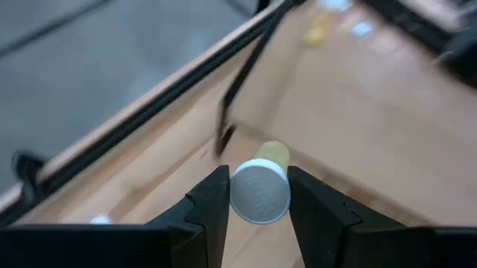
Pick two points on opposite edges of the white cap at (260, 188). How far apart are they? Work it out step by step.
True size ≈ 2.6 cm
Endpoints: (260, 158), (260, 223)
Size in the image = 223 − 158 = 65 px
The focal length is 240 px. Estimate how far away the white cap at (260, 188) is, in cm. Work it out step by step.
Distance from the camera = focal length × true size / size in the image = 240 × 2.6 / 65 = 9.6 cm
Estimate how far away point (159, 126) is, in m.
0.389
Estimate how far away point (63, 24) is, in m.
1.481
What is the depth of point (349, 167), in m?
0.257
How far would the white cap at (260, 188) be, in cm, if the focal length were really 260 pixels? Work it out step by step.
Distance from the camera = focal length × true size / size in the image = 260 × 2.6 / 65 = 10.4 cm
